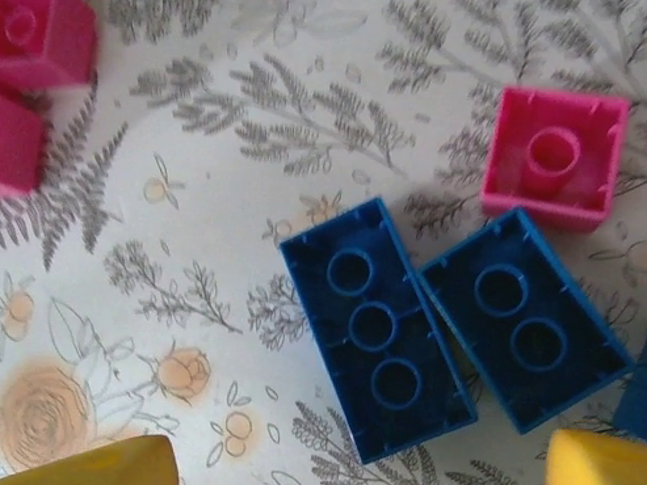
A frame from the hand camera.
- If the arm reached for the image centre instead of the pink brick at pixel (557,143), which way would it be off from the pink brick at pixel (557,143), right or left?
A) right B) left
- B)
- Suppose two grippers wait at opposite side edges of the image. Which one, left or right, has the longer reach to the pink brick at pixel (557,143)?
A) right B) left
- B)
